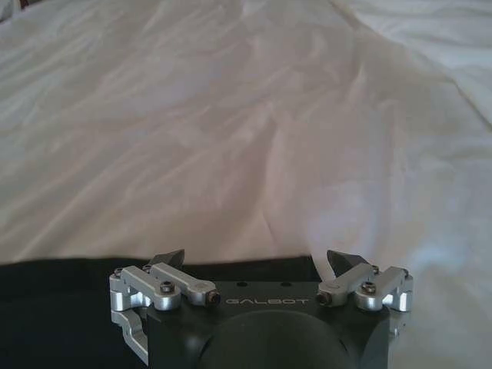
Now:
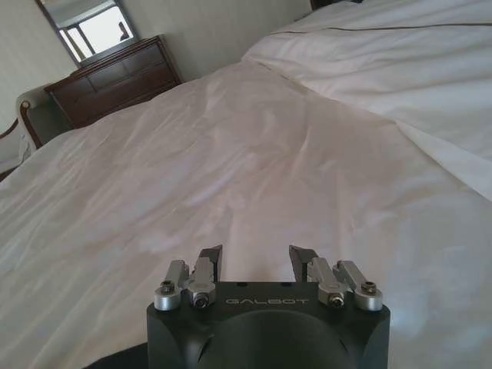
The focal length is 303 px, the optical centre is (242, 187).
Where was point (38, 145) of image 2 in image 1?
[24, 4]
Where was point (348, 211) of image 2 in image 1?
[403, 152]
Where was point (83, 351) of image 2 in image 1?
[110, 219]
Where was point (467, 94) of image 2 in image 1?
out of view
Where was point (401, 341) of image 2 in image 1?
[441, 273]
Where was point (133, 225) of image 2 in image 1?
[160, 113]
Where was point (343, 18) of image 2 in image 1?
out of view
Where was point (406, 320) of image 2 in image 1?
[448, 257]
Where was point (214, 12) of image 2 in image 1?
out of view
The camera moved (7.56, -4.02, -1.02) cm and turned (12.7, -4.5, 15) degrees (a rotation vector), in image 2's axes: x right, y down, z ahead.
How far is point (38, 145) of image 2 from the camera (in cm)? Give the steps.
Match in image 1: (24, 4)
Lens distortion: small
Without the rotation = (24, 4) rotated by (-12.7, 4.5, -15) degrees = (47, 142)
Disparity in x = 47 - 38 = 9 px, too small to triangulate
Estimated depth: about 265.2 cm
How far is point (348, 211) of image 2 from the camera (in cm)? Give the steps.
Match in image 1: (403, 152)
Lens distortion: small
Without the rotation = (403, 152) rotated by (-12.7, 4.5, -15) degrees = (425, 174)
Disparity in x = 425 - 348 = 77 px
Pixels from centre = 425 - 242 = 183 px
Depth = (focal length * move right - pixels from centre * move ahead) / disparity = (303 * 7.56 - 183 * (-1.02)) / 77 = (2290.68 - (-186.66)) / 77 = 2477.34 / 77 = 32.2 cm
